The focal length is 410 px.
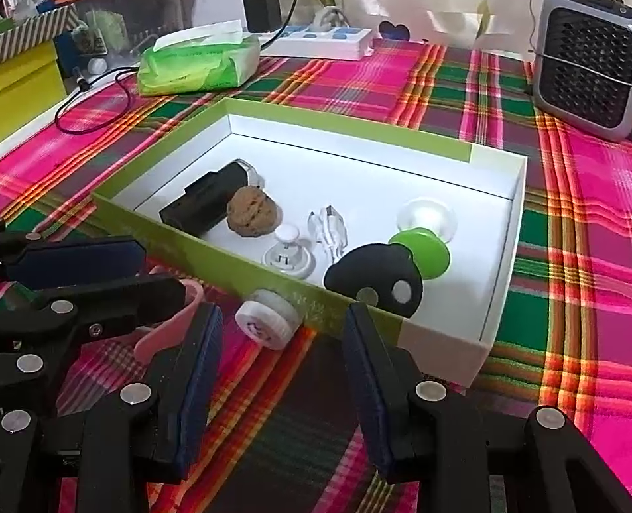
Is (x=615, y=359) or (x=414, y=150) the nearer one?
(x=615, y=359)

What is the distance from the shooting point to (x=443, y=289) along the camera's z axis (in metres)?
0.21

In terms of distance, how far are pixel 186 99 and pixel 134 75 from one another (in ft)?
0.53

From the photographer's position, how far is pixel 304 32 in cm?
50.0

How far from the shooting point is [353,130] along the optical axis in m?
0.28

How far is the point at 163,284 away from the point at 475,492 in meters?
0.12

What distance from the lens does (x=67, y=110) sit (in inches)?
17.41

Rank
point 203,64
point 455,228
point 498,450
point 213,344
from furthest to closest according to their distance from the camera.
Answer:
1. point 203,64
2. point 455,228
3. point 213,344
4. point 498,450

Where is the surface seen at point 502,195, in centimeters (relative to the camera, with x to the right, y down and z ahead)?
(12.7, -3.8, 25.5)

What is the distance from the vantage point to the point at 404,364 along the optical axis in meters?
0.10

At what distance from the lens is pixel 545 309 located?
194 millimetres

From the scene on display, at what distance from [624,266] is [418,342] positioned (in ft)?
0.54

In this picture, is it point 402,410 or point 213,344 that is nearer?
point 402,410

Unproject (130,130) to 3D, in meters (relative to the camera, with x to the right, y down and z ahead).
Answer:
(-0.187, -0.125, 0.367)

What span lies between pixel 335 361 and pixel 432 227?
8.4 centimetres

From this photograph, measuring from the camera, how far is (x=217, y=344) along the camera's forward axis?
0.351 feet

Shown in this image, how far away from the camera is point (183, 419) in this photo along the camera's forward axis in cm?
7.4

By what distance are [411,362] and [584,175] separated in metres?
0.28

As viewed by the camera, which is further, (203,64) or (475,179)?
(203,64)

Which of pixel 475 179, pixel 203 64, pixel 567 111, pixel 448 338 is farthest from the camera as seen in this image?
pixel 203 64

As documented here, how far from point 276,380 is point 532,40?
53.7 centimetres

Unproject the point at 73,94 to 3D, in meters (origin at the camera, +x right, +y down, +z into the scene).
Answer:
(-0.354, -0.232, 0.486)

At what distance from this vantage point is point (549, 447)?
0.209 ft
